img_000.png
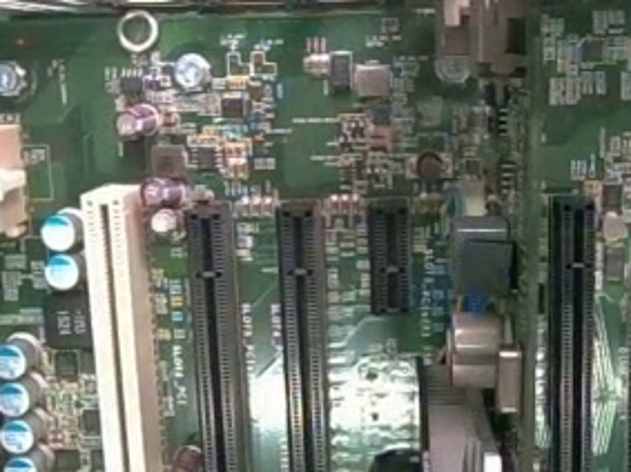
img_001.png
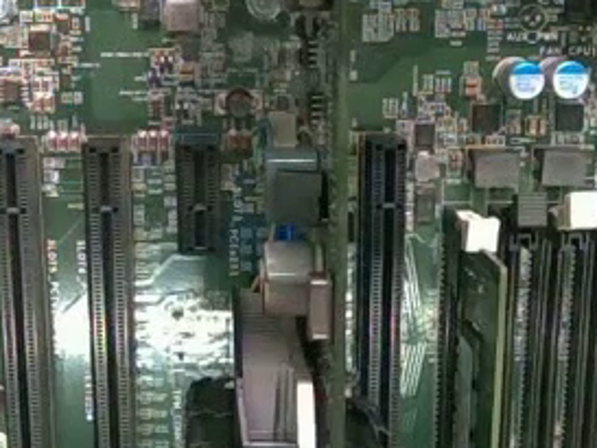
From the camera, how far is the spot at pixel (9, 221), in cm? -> about 19.1 cm
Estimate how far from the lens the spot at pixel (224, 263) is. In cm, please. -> about 19.9 cm
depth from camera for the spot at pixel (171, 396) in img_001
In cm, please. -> about 20.6 cm
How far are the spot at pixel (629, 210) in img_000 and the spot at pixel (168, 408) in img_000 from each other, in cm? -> about 11.7 cm
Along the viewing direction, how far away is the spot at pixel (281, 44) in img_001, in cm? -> about 18.8 cm
